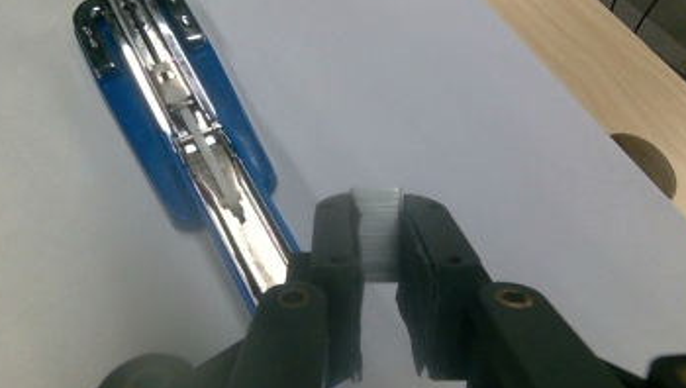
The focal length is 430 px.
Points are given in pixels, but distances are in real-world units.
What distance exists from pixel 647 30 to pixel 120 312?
1.491 metres

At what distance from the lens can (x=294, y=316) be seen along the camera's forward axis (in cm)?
6.5

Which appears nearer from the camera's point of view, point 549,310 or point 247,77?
point 549,310

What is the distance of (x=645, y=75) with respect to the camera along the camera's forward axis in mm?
279

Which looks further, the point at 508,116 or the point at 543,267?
the point at 508,116

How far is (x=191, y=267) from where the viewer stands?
177mm

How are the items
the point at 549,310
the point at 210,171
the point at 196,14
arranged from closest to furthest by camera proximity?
1. the point at 549,310
2. the point at 210,171
3. the point at 196,14

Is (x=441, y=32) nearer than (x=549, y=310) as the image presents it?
No

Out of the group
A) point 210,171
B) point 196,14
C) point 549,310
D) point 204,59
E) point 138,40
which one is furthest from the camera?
point 196,14

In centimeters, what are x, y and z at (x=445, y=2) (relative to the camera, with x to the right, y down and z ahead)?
(6.1, -11.4, 25.6)

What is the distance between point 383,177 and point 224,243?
3.36 inches

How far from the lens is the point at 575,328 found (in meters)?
0.183

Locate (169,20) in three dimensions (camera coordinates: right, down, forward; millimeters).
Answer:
(-85, -85, 209)

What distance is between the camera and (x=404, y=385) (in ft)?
0.546

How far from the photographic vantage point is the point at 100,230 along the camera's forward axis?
0.179 m

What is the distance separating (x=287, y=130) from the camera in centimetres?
20.9

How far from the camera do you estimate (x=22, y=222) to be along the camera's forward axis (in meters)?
0.177

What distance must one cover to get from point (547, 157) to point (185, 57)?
0.599 ft

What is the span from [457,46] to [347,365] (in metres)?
0.212

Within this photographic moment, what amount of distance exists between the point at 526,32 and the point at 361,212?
246 mm

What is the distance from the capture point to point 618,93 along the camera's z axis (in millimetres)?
271

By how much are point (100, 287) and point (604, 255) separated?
22.3cm

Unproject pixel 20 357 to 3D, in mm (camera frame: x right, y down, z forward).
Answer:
(-122, 62, 156)
